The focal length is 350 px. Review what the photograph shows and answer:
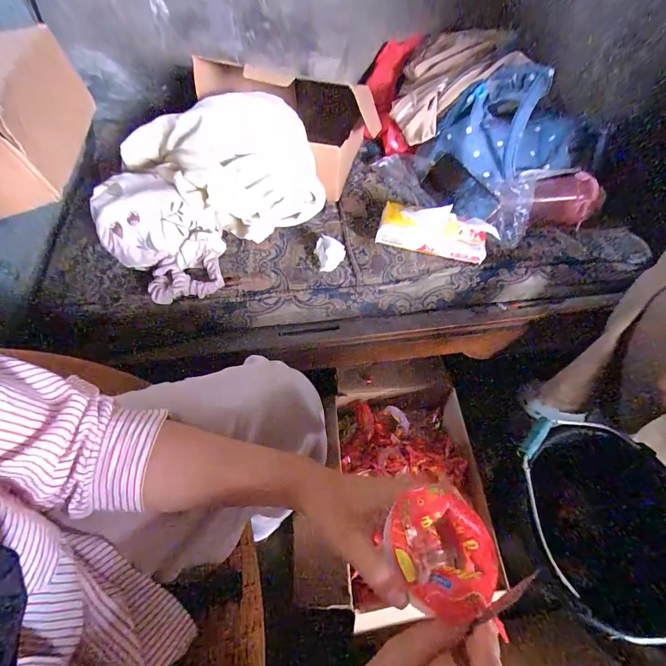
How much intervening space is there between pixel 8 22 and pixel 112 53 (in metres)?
0.236

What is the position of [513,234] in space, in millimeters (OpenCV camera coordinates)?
(322, -176, 619)

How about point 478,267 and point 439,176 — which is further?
point 439,176

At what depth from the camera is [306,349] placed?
56.8cm

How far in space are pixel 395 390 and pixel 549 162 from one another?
519mm

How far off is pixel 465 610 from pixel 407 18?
110.1 cm

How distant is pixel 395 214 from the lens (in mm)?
591

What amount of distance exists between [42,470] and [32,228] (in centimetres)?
34.6

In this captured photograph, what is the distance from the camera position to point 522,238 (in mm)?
623

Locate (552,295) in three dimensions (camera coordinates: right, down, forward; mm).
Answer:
(383, -67, 606)

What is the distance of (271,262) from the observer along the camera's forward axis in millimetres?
561

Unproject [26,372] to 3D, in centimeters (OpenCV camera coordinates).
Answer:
(-22.3, 2.9, 25.3)

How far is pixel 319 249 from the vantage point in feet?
1.872

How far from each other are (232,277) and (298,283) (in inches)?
4.01

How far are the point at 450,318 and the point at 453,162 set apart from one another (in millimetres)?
330

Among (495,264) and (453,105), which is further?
(453,105)

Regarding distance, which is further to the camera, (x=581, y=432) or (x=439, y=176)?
(x=439, y=176)

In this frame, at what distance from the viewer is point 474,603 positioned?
20.6cm

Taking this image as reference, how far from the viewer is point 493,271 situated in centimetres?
57.1

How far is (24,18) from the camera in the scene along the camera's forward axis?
0.456 metres

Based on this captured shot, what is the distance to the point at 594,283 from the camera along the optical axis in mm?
606
